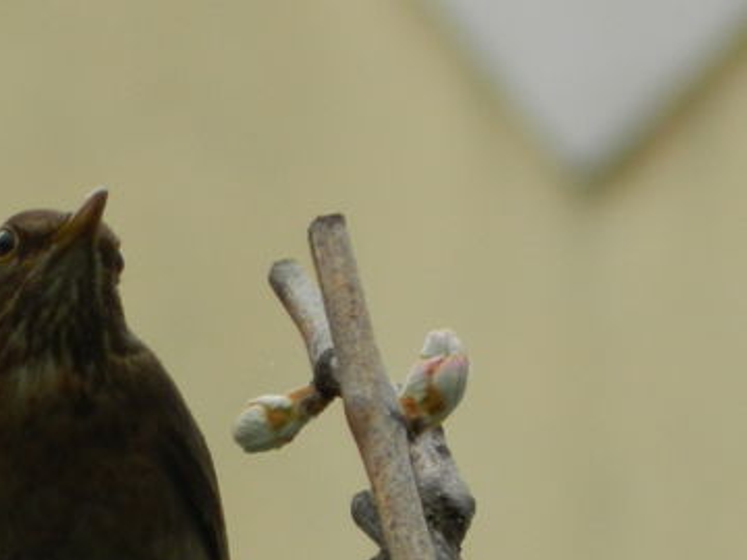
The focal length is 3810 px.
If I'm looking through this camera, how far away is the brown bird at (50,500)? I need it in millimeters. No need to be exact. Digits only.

1117

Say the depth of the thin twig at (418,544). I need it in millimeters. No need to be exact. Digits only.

876

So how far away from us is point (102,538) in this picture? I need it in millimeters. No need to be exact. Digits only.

1123

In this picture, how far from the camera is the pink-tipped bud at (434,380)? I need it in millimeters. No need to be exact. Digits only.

936

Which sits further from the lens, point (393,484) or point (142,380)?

point (142,380)

